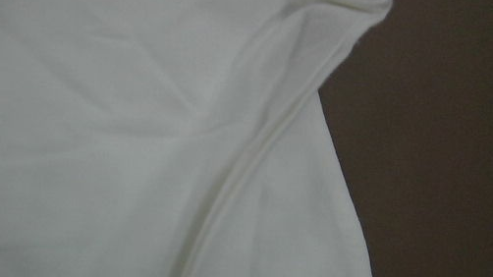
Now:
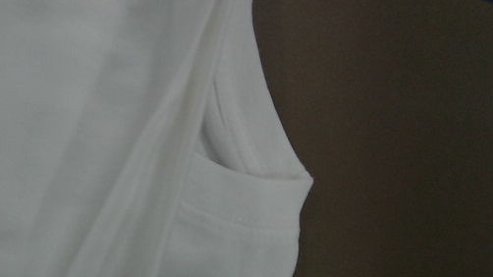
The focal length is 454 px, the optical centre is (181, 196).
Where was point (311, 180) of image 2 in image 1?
out of view
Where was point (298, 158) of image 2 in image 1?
out of view
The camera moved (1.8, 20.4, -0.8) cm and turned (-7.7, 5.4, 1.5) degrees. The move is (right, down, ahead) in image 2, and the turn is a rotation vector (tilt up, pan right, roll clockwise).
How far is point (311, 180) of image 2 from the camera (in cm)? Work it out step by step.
Match in image 1: out of view, so can't triangulate
Depth by eye ~ 19.9 cm
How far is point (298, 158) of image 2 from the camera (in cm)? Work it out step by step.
Match in image 1: out of view, so can't triangulate
Depth by eye ~ 19.7 cm
